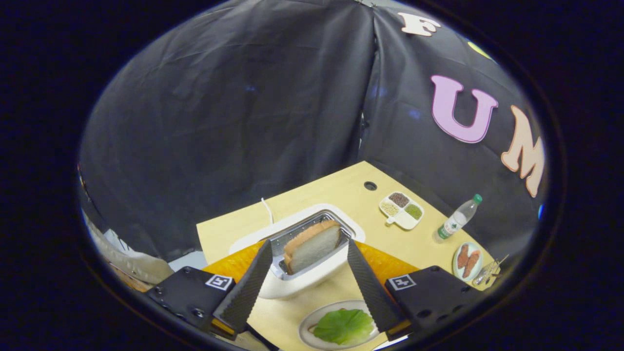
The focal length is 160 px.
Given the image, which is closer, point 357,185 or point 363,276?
point 363,276

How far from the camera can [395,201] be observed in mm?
522

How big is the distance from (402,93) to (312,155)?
1.846 feet

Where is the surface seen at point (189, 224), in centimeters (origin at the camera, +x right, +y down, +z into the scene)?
(-70.5, 27.5, 64.7)

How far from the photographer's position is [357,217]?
18.73 inches

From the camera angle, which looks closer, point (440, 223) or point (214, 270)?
point (214, 270)

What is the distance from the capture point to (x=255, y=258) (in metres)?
0.102

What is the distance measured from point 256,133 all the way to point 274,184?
316mm

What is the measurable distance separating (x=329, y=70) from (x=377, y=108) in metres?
0.297

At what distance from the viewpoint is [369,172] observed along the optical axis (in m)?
0.696

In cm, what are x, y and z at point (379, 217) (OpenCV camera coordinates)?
(20.2, 13.3, 47.7)

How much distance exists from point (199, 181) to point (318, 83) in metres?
0.699

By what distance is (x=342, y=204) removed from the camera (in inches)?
20.34

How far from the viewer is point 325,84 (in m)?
0.563

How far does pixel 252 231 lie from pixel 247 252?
325 millimetres

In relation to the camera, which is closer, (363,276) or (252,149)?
(363,276)

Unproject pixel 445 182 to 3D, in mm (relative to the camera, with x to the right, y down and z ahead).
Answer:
(560, 4, 528)

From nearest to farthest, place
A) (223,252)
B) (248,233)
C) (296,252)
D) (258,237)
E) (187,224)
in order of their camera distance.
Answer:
1. (296,252)
2. (258,237)
3. (223,252)
4. (248,233)
5. (187,224)

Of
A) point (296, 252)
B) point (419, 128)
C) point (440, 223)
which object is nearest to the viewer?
point (296, 252)

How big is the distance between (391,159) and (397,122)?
212 mm

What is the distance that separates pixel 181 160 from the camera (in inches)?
18.03

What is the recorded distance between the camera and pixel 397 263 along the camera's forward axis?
0.293 ft

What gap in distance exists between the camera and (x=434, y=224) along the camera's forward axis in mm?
454
